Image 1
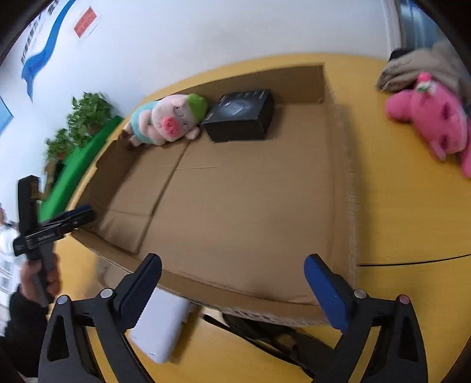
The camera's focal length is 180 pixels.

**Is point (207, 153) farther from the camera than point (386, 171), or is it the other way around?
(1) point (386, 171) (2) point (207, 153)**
(2)

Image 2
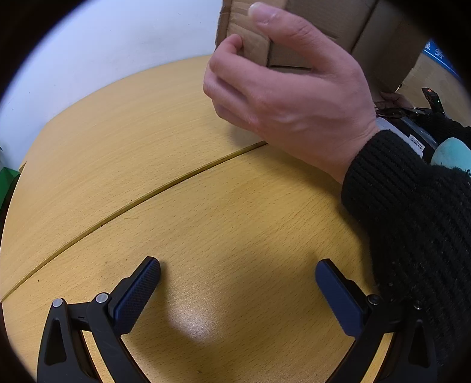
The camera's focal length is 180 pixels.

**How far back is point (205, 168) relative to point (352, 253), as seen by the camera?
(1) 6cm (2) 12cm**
(1)

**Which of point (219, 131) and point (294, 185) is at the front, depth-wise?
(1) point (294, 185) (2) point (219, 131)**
(1)

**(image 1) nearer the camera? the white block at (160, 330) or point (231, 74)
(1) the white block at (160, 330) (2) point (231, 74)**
(1)

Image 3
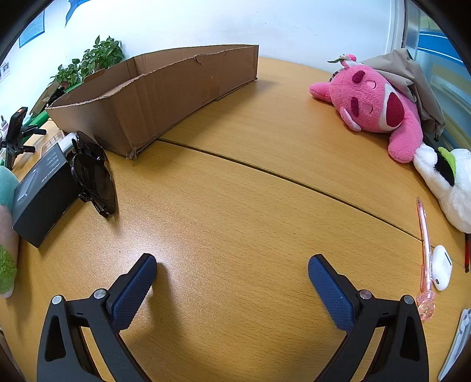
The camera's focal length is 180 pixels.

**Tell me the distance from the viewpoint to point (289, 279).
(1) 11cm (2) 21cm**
(1)

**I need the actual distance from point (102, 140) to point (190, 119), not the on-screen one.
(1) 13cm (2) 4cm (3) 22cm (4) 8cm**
(1)

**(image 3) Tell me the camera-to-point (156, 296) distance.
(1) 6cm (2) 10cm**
(2)

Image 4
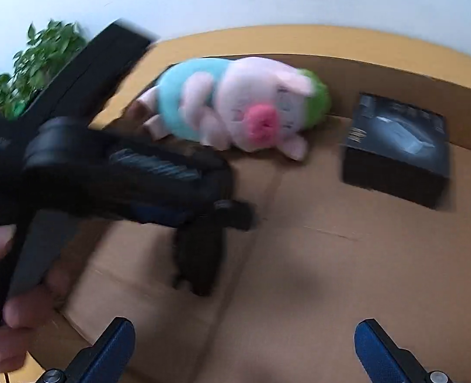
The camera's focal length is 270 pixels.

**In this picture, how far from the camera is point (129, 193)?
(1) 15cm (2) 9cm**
(2)

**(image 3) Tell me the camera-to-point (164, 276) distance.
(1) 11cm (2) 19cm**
(1)

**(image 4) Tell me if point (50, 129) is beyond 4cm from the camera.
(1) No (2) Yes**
(2)

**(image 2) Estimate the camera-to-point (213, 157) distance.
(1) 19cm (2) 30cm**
(1)

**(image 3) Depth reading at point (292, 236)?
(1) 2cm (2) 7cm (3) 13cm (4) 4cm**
(3)

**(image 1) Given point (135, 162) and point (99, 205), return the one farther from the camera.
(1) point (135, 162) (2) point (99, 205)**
(1)

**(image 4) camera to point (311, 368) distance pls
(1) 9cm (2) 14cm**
(2)

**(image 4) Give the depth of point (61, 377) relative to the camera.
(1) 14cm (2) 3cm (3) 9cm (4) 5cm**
(4)

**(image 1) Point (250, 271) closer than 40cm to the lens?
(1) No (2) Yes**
(2)

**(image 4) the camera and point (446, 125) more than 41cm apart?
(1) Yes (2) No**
(2)

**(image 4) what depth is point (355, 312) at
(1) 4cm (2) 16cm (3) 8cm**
(2)

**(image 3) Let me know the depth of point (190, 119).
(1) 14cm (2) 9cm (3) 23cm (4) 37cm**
(3)

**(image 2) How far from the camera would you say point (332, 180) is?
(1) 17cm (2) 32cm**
(1)

